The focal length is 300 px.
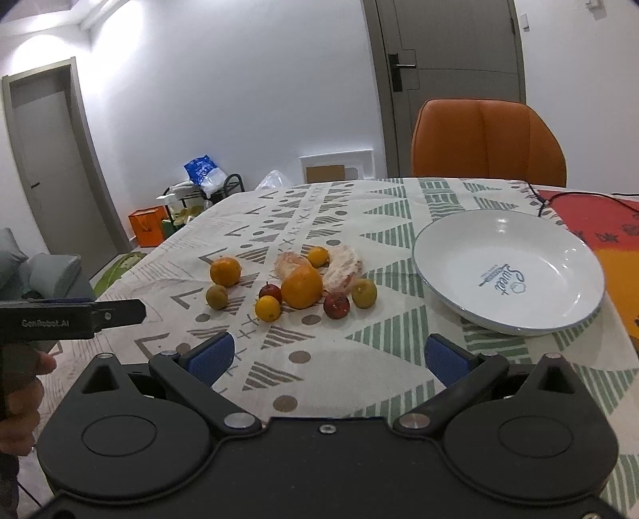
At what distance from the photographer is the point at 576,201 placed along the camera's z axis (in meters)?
0.416

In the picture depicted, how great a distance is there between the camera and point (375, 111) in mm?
1559

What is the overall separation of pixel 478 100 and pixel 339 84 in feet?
3.416

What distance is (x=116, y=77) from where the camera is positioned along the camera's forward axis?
166.4 cm

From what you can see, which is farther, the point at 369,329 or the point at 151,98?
the point at 151,98

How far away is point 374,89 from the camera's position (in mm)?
1484

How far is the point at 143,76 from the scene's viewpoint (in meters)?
1.642

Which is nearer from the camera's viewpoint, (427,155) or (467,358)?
(467,358)

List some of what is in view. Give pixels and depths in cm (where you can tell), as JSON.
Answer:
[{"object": "empty white plate", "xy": [507, 271], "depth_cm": 28.0}, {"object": "red-orange mat", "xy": [611, 235]}, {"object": "orange chair", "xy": [487, 143], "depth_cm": 72.1}, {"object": "black cable", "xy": [541, 199]}]

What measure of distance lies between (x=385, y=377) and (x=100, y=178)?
2877mm

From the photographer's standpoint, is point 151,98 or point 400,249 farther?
point 151,98

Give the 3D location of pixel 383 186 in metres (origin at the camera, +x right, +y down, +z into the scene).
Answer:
(0.106, -0.147, 0.550)

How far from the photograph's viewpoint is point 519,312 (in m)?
0.229

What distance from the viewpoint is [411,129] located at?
1.563m

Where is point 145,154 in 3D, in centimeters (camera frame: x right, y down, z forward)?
(-152.3, -91.6, 203.7)

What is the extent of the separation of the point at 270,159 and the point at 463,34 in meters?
1.468

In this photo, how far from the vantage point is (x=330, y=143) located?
173.0cm

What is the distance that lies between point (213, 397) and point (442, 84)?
1800mm
